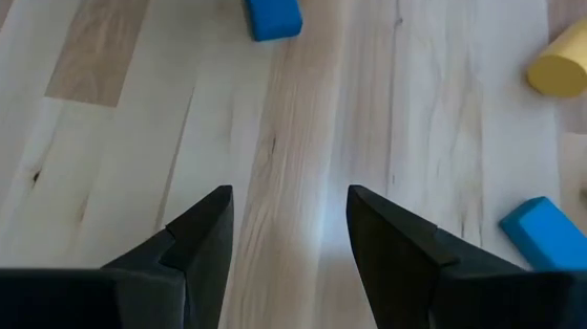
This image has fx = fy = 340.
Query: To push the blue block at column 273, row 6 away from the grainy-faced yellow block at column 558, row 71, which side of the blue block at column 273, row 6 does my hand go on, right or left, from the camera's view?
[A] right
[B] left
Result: [A]
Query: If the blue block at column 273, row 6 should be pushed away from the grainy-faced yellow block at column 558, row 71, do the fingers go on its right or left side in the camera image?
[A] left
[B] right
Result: [B]
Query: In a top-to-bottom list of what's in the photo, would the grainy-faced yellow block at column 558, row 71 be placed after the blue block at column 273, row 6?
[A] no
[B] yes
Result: [B]
